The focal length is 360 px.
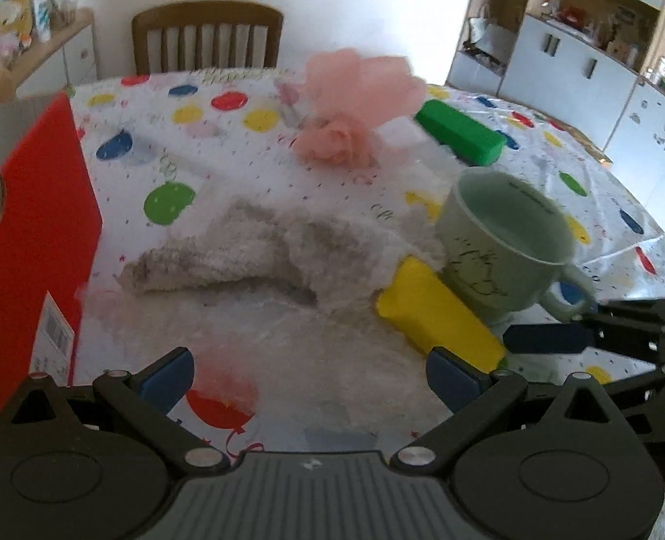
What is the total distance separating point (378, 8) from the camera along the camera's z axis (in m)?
0.998

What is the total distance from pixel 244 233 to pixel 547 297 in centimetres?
20.0

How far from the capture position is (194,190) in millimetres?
268

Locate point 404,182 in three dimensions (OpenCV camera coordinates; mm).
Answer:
(66, -80, 323)

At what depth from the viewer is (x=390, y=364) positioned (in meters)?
0.188

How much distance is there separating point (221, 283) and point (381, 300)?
0.096 meters

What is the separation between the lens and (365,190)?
0.999 ft

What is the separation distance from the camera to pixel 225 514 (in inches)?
1.68

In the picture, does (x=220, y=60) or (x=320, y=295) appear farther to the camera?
(x=220, y=60)

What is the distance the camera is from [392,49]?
114.1cm

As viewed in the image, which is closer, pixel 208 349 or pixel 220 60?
pixel 208 349

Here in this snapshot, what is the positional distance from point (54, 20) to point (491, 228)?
1.117 meters

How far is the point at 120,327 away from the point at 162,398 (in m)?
0.105

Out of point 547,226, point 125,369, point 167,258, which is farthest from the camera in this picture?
point 547,226

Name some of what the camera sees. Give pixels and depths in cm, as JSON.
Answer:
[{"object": "grey towel", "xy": [237, 254], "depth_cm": 20.1}, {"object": "red box", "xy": [18, 252], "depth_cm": 11.0}]

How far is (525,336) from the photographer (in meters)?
0.196

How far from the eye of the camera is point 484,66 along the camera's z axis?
92.47 inches

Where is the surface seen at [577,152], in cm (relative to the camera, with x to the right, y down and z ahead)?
(44.4, -20.6, 52.0)
